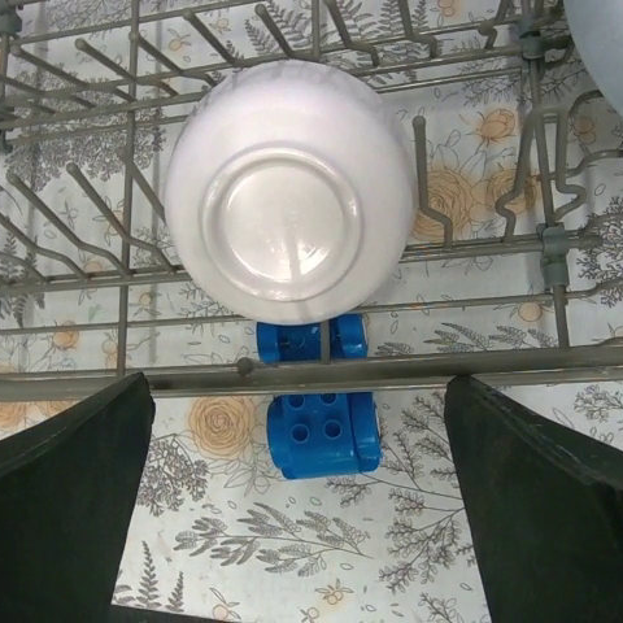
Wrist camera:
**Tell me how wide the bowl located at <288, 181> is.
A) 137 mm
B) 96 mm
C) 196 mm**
B

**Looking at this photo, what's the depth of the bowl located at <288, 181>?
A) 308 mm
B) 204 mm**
B

